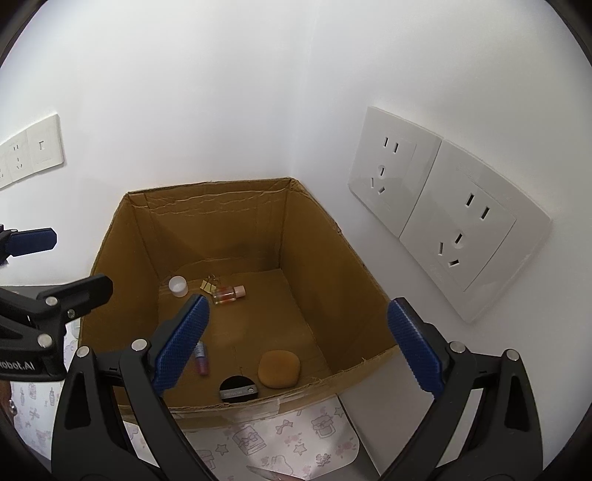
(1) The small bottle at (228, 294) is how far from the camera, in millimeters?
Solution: 388 mm.
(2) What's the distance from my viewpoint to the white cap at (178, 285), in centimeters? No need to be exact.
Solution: 37 cm.
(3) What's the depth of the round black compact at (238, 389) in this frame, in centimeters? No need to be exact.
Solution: 26 cm.
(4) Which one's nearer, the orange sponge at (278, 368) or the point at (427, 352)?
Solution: The point at (427, 352).
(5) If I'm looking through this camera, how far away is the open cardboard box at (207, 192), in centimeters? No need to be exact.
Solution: 33 cm.
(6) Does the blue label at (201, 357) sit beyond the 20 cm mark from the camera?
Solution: Yes.
